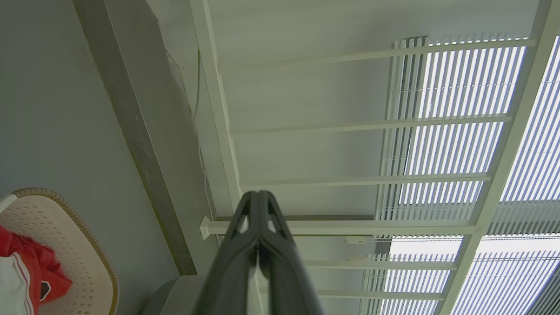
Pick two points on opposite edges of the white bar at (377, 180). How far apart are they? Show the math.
Actual size ~ 78.4 cm
Edge pixels: (241, 185), (489, 176)
Size in pixels = sqrt((489 - 241)**2 + (185 - 176)**2) = 248 px
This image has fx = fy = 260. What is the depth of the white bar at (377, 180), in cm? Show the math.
Distance from the camera = focal length * actual size / size in pixels = 260 * 78.4 / 248 = 82.2 cm
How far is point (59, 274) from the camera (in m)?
0.459
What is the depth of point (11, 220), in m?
0.403
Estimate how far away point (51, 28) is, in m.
0.513
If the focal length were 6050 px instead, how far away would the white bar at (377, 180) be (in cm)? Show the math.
Distance from the camera = focal length * actual size / size in pixels = 6050 * 78.4 / 248 = 1912.6 cm
